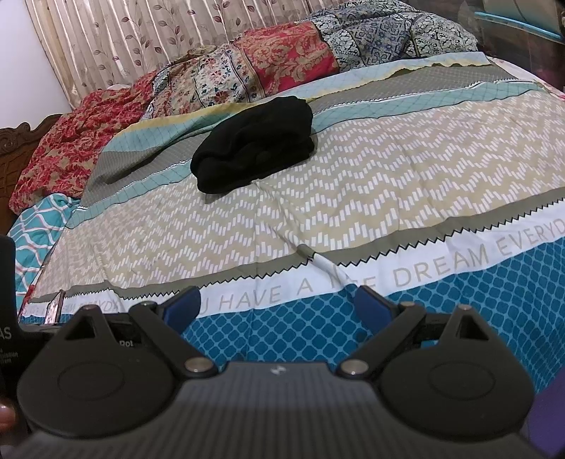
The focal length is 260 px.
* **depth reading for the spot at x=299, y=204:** 0.306 meters
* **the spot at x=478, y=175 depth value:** 0.219 meters
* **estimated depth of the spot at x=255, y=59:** 0.587 meters
